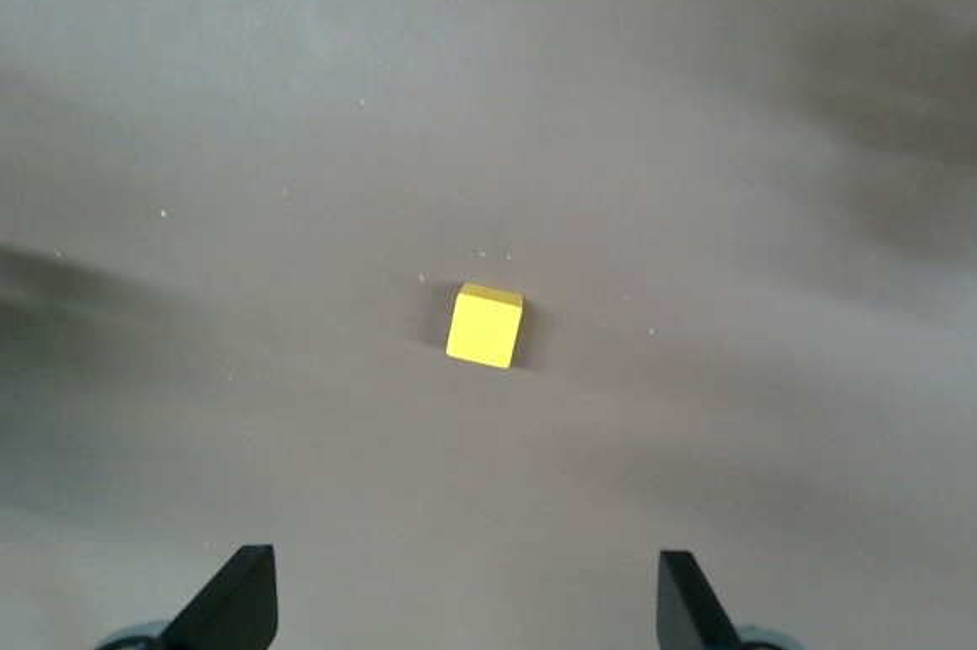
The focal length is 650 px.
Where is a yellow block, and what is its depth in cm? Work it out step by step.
Pixel: (487, 314)
Edges: (453, 318), (516, 332)
Size in the image = √((516 - 453)² + (332 - 318)²) = 65 px
Physical size ≈ 4.8 cm
Depth = focal length · physical size / size in the image = 650 · 4.8 / 65 = 48.0 cm
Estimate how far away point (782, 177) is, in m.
0.497
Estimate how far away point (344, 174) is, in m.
0.514
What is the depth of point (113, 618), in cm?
63.2
